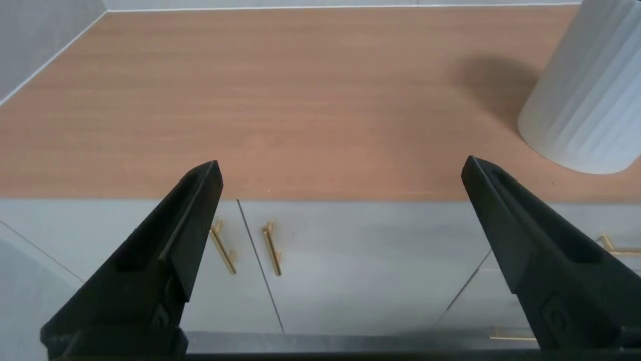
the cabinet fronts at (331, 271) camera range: 65 cm
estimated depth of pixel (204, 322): 99 cm
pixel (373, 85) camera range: 59 cm
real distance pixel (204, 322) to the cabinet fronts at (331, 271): 56 cm
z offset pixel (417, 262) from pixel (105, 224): 12 cm
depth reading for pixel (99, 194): 43 cm
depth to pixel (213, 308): 87 cm
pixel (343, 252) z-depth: 57 cm
